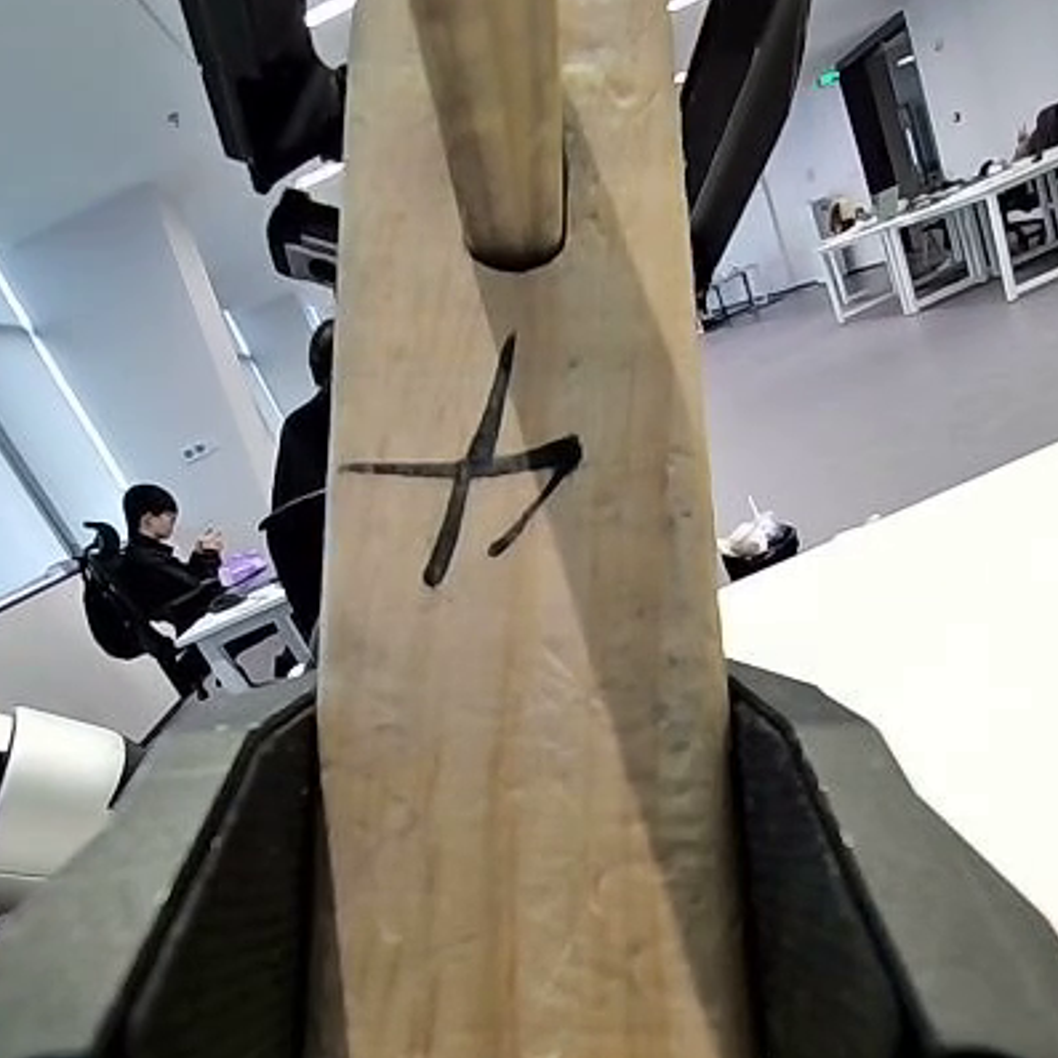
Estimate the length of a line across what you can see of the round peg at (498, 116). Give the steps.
Real size: about 1.3 cm
Opposite edges: (437, 120), (564, 112)
Size in pixels = sqrt((564 - 437)^2 + (120 - 112)^2) = 127 px
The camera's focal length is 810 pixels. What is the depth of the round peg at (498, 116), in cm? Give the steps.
Depth = focal length * real size / size in pixels = 810 * 1.3 / 127 = 8.3 cm
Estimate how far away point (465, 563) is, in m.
0.087
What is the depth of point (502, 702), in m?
0.083
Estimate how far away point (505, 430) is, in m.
0.089
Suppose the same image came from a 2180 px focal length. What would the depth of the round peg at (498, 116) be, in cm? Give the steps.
Depth = focal length * real size / size in pixels = 2180 * 1.3 / 127 = 22.3 cm
